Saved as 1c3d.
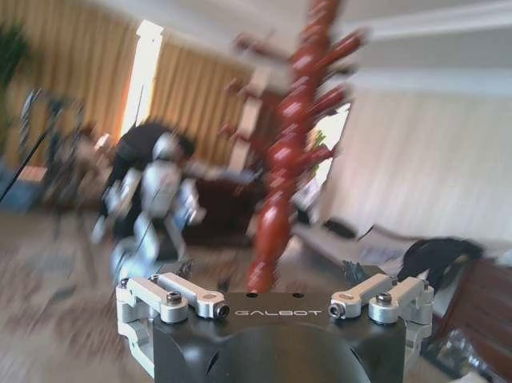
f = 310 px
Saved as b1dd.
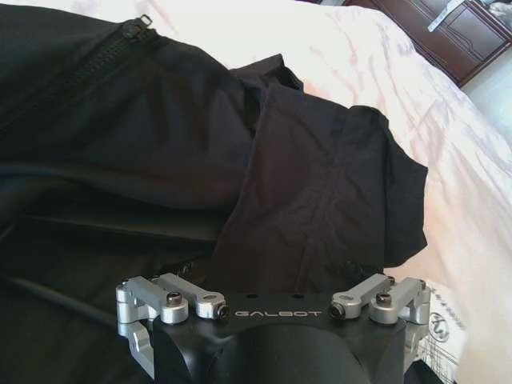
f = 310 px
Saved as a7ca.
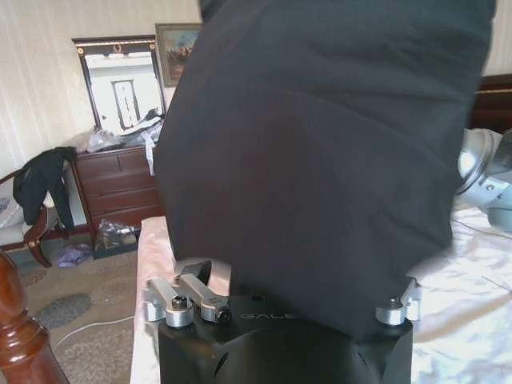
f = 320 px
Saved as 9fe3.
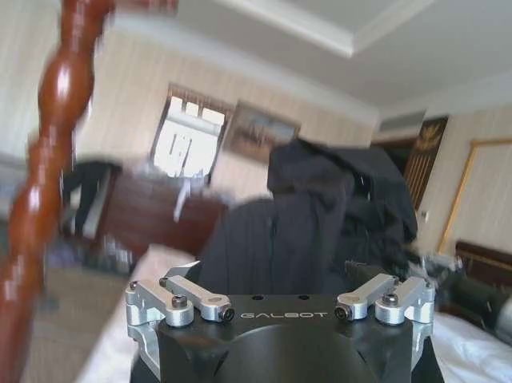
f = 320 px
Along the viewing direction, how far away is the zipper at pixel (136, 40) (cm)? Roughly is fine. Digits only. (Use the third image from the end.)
21
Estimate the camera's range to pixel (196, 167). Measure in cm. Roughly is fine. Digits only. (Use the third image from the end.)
22
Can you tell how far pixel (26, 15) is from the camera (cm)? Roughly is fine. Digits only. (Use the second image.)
19
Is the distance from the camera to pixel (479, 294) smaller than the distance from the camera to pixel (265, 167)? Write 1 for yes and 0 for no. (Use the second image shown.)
0
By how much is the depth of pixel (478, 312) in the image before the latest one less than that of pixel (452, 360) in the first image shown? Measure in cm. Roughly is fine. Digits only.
158
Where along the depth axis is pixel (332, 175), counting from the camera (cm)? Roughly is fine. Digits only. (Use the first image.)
444
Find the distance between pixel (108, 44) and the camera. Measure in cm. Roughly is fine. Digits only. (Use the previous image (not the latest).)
301
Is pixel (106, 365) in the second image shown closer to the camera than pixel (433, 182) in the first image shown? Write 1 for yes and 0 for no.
1
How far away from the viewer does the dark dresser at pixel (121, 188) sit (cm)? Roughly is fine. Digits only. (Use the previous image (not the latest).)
296
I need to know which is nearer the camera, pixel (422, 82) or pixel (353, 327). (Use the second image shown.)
pixel (353, 327)
